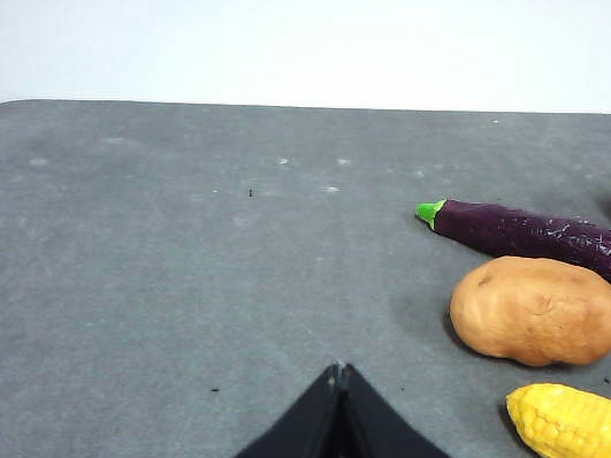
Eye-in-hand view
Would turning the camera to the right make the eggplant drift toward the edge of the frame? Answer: No
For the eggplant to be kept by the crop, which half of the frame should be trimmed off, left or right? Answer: Left
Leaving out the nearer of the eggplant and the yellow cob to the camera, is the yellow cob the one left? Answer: No
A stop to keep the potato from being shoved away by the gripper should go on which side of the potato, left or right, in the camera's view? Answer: Right
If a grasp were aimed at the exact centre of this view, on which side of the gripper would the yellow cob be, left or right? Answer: Right
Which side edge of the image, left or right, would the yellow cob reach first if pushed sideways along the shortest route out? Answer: Right
